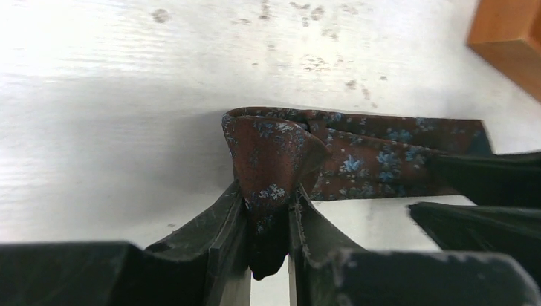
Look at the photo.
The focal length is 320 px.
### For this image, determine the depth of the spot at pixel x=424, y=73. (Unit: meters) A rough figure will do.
0.27 meters.

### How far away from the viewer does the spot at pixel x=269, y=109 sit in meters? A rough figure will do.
0.20 meters.

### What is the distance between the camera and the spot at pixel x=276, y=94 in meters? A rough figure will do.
0.21 meters.

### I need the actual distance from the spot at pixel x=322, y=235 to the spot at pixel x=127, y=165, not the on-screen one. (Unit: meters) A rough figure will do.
0.13 meters.

